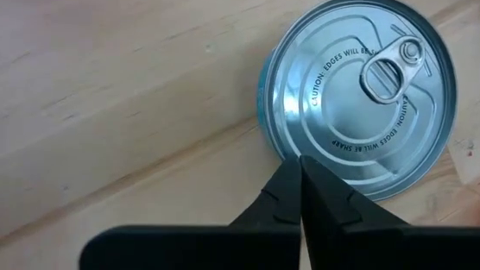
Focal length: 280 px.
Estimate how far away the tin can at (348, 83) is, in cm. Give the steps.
Actual size ≈ 9.0 cm
Opposite edges: (273, 50), (450, 129)
Size in pixels = √((450 − 273)² + (129 − 50)²) = 194 px
Distance = focal length × actual size ÷ size in pixels = 280 × 9.0 ÷ 194 = 13.0 cm
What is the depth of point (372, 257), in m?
0.045
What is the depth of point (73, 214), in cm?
12.0
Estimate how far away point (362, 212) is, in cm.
6.3
